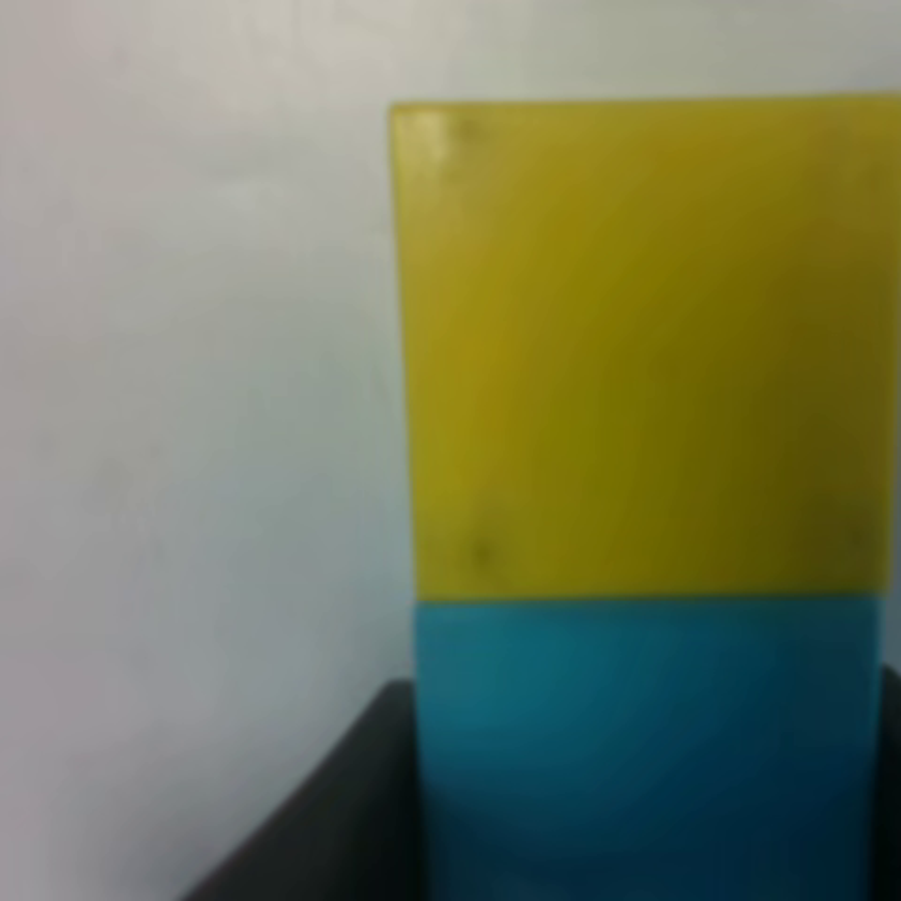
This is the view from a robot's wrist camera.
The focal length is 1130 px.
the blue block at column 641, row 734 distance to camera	10.5 cm.
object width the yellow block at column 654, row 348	4.2 cm.
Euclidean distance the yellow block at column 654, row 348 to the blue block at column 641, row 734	3.6 cm.
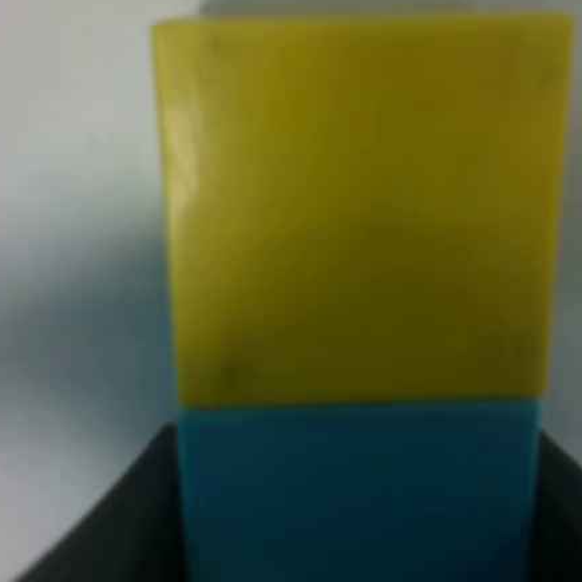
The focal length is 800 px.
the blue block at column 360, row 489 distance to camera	9.6 cm.
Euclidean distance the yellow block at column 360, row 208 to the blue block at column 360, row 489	3.4 cm.
